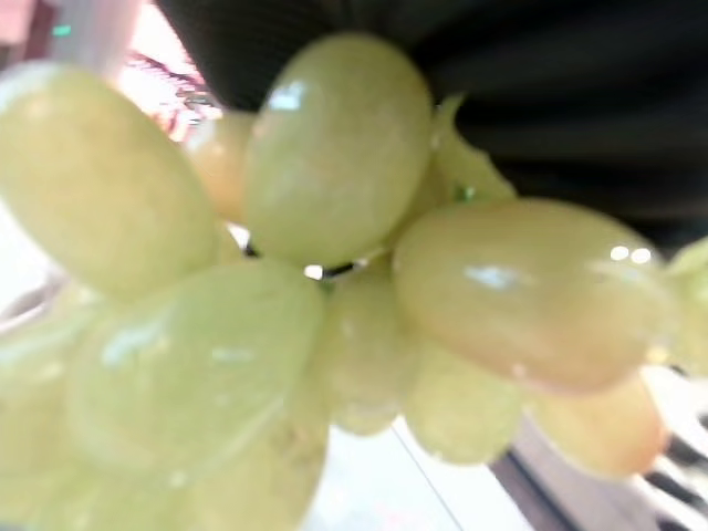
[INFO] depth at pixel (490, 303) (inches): 2.5
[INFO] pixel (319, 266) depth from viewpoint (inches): 2.9
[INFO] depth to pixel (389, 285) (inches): 3.3
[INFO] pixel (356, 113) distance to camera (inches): 2.5
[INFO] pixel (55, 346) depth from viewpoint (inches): 2.4
